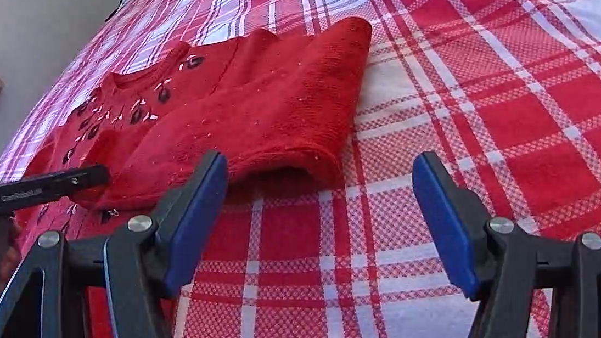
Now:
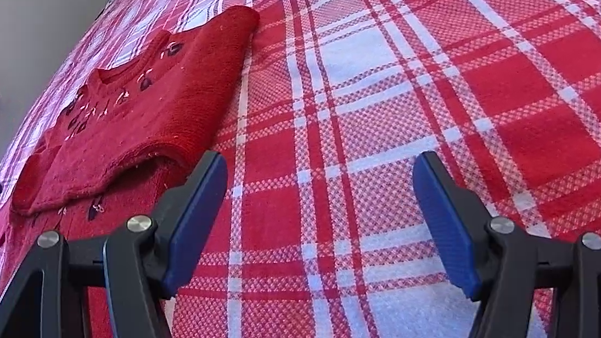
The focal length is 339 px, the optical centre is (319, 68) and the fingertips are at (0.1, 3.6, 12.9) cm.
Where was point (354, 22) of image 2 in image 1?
[377, 53]
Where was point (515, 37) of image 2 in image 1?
[527, 77]
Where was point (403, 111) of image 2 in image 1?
[420, 140]
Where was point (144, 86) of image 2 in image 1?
[162, 96]
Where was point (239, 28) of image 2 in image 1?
[261, 48]
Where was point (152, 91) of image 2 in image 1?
[171, 103]
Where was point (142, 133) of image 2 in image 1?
[162, 144]
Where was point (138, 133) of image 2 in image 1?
[157, 144]
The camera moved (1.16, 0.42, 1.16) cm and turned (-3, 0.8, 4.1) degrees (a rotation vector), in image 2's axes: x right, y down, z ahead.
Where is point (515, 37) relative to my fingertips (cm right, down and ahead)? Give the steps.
Match in image 1: (527, 77)
Lens distortion: too large to triangulate
Depth ≈ 14.8 cm
Right of the camera ≈ 9.8 cm
Down from the camera ≈ -1.6 cm
Offset = (right, down, depth) - fingertips = (9.8, -1.6, 14.8) - (0.1, 3.6, 12.9) = (9.7, -5.2, 1.9) cm
Between the fingers? no
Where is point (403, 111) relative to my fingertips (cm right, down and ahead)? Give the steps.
Match in image 1: (420, 140)
Lens distortion: too large to triangulate
Depth ≈ 15.0 cm
Right of the camera = (x - centre x) * depth / focal length = (403 - 319) * 15.0 / 339 = 3.7 cm
Down from the camera = (y - centre y) * depth / focal length = (111 - 68) * 15.0 / 339 = 1.9 cm
Offset = (right, down, depth) - fingertips = (3.7, 1.9, 15.0) - (0.1, 3.6, 12.9) = (3.6, -1.7, 2.1) cm
Between the fingers? no
